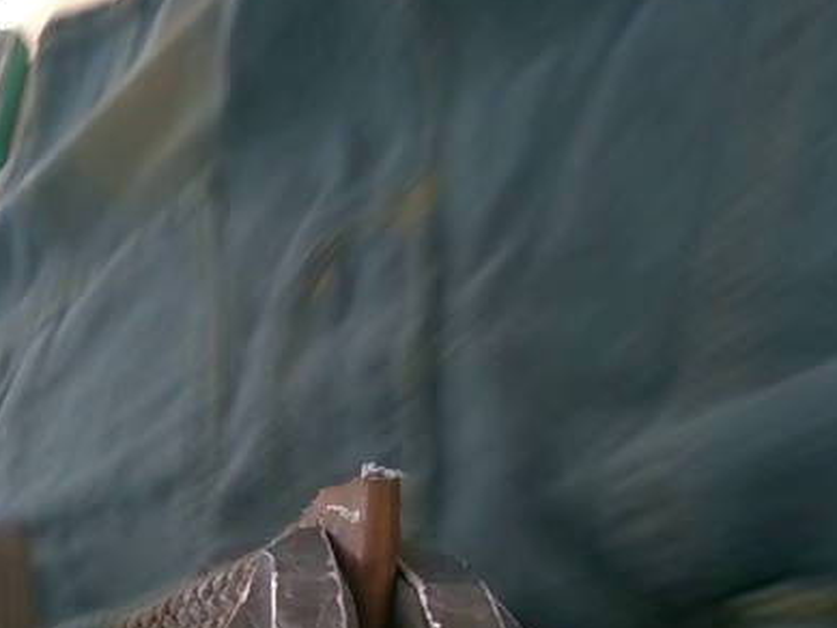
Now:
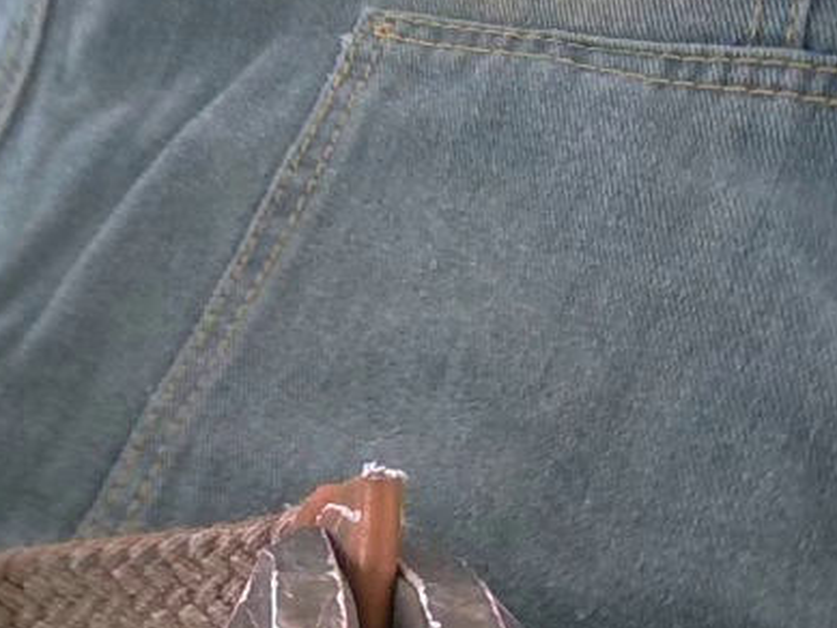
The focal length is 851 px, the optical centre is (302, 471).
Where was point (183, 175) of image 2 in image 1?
[656, 74]
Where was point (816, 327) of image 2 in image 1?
out of view
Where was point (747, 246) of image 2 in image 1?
out of view
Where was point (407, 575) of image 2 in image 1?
on the gripper
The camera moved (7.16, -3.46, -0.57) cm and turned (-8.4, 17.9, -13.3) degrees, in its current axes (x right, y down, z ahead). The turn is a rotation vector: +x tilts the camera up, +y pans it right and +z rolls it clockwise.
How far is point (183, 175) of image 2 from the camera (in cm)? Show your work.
Same point in image 1: (656, 74)
Lens distortion: small
Corrected for the turn = (656, 74) rotated by (8.4, -17.9, 13.3) degrees = (480, 20)
Disparity in x = 480 - 183 = 297 px
Pixels from centre = 480 - 302 = 178 px
Depth = (focal length × move right - pixels from centre × move ahead) / disparity = (851 × 7.16 - 178 × (-0.57)) / 297 = (6093.16 - (-101.46)) / 297 = 6194.62 / 297 = 20.9 cm
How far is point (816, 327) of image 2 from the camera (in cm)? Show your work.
Same point in image 1: out of view, so can't triangulate
Estimated depth ≈ 15.0 cm
